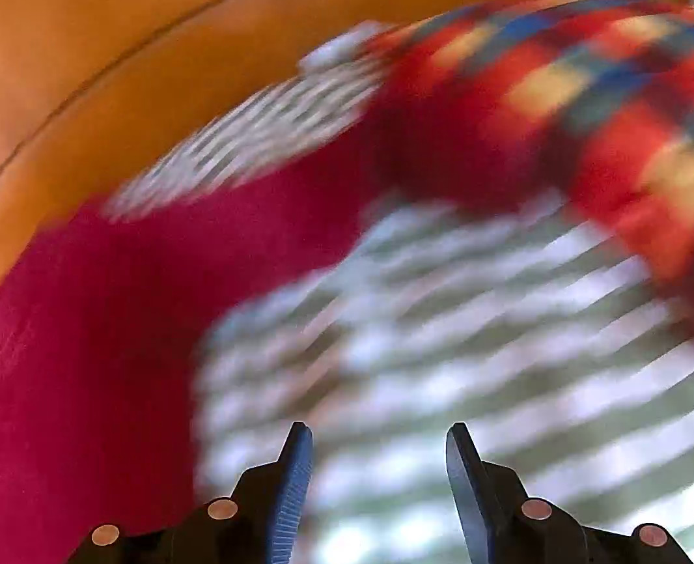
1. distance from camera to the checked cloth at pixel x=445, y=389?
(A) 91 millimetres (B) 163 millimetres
B
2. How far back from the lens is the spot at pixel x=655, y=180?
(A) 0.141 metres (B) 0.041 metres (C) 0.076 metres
A
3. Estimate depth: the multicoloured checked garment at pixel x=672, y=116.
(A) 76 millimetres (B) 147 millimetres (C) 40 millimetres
B
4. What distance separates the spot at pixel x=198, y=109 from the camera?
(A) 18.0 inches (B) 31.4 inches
A
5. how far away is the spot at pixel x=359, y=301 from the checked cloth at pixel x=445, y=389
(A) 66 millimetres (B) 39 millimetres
A
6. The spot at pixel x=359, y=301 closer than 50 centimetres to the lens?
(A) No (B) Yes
B
